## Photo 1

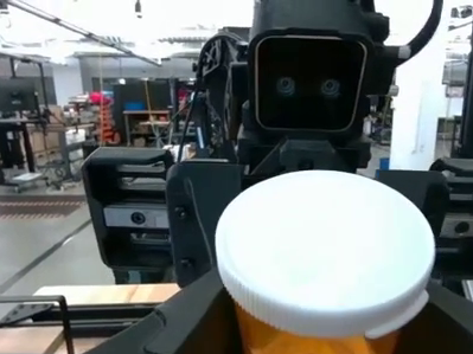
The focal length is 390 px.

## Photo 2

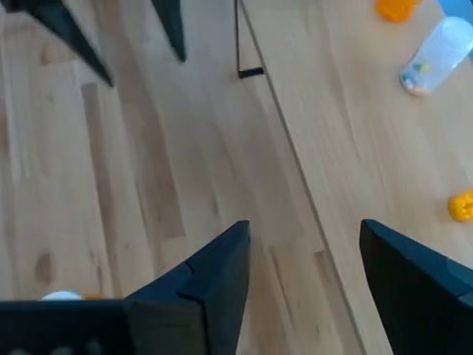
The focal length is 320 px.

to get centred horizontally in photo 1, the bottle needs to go left.
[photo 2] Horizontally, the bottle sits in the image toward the right.
